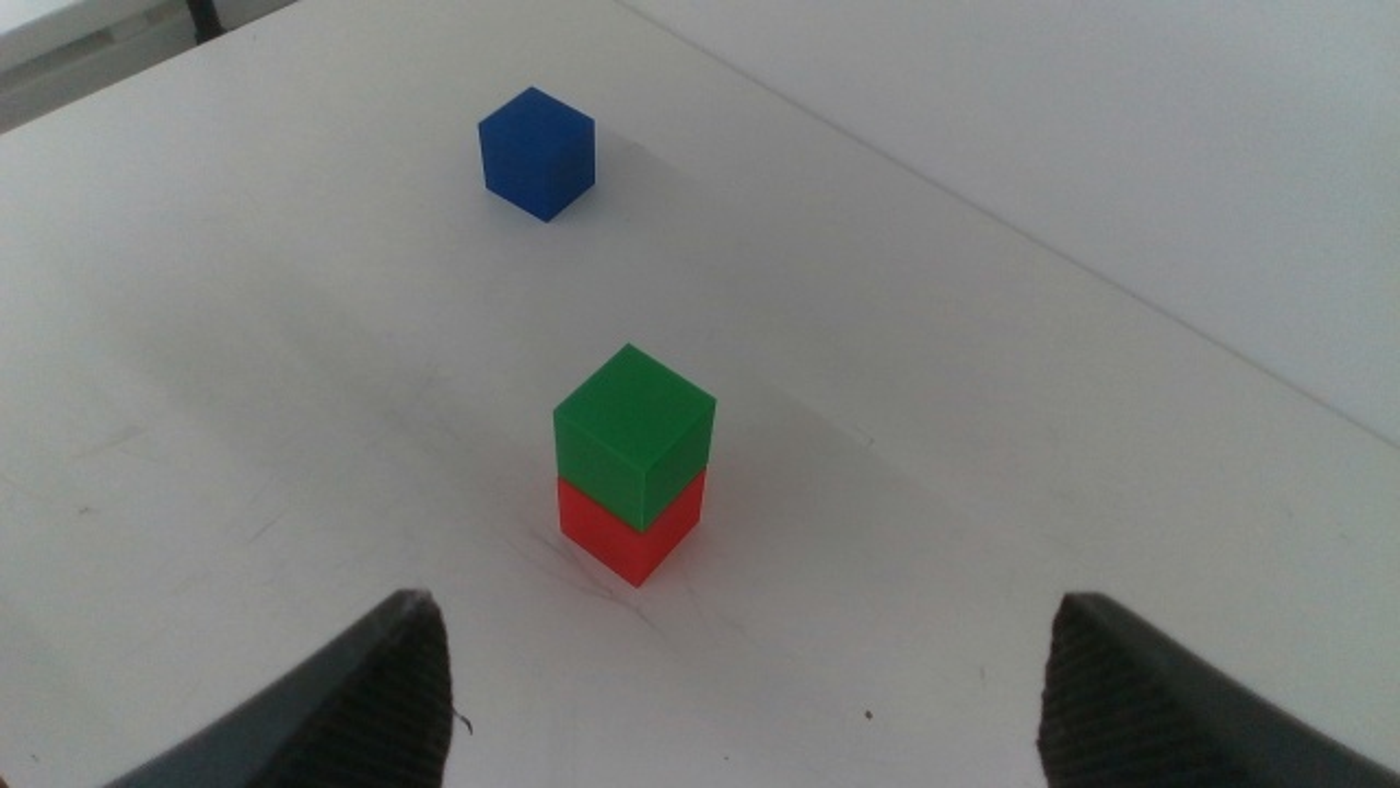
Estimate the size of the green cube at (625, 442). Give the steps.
Physical size ≈ 6.6 cm
Edges: (588, 496), (674, 375)
Size in pixels = √((674 − 588)² + (496 − 375)²) = 148 px
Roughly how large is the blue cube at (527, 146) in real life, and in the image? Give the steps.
Physical size ≈ 7.9 cm
Edges: (481, 121), (592, 183)
Size in pixels = √((592 − 481)² + (183 − 121)²) = 127 px
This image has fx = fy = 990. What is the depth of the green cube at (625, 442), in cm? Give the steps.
Depth = focal length × physical size ÷ size in pixels = 990 × 6.6 ÷ 148 = 44.1 cm
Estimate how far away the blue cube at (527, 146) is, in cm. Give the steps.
Depth = focal length × physical size ÷ size in pixels = 990 × 7.9 ÷ 127 = 61.6 cm
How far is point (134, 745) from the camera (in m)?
0.409
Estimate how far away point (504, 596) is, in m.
0.463
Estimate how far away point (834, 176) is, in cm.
67.8
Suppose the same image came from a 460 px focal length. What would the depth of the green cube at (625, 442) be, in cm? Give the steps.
Depth = focal length × physical size ÷ size in pixels = 460 × 6.6 ÷ 148 = 20.5 cm
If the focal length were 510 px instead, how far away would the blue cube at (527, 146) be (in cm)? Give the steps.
Depth = focal length × physical size ÷ size in pixels = 510 × 7.9 ÷ 127 = 31.7 cm
